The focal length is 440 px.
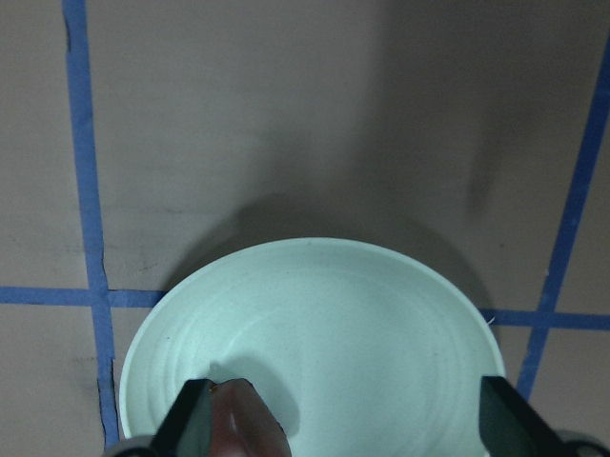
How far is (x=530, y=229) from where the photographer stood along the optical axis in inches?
8.91

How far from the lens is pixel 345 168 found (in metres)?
0.214

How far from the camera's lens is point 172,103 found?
7.99 inches

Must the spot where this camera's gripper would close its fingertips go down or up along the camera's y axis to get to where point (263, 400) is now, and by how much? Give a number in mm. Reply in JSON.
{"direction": "down", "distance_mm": 41}

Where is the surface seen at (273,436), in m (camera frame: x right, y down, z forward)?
(-0.019, 0.112, 0.236)

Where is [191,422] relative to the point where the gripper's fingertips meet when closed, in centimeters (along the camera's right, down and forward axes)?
(-4.5, -0.4, -3.7)

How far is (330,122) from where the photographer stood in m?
0.207

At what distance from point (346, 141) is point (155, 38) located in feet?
0.317

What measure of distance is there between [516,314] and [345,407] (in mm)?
109

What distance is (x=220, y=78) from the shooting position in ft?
0.656

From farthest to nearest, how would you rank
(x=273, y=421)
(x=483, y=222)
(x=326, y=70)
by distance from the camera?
(x=273, y=421) → (x=483, y=222) → (x=326, y=70)

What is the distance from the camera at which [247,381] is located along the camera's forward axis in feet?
0.812

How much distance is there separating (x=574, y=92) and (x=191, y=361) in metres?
0.236

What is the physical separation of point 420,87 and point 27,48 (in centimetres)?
17.7

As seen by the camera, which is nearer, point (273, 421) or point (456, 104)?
point (456, 104)

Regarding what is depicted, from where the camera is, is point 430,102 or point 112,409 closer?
point 430,102

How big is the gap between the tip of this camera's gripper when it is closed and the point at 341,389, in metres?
0.098

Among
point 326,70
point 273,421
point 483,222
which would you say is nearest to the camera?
point 326,70

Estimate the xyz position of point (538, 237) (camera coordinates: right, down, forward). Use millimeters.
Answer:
(118, 5, 228)

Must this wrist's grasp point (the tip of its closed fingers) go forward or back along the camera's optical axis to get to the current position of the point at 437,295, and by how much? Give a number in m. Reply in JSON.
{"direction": "forward", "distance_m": 0.058}

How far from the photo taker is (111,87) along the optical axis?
0.657 feet

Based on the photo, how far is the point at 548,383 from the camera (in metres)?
0.257

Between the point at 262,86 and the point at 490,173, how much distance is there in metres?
0.118

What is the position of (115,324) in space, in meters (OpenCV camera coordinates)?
(-0.105, 0.052, 0.238)

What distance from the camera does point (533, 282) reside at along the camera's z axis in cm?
23.6

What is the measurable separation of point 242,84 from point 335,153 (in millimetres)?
54
